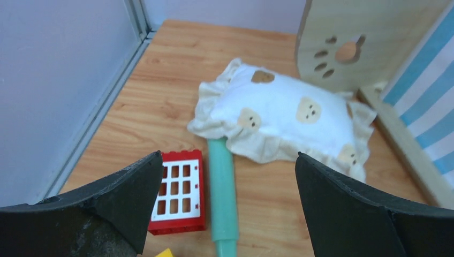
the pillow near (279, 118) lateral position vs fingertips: Right: 2.6in.
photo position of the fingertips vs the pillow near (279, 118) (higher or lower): Lower.
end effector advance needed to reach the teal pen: 1.3in.
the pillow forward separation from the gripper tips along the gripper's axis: 5.0in.
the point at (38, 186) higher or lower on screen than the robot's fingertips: Lower.
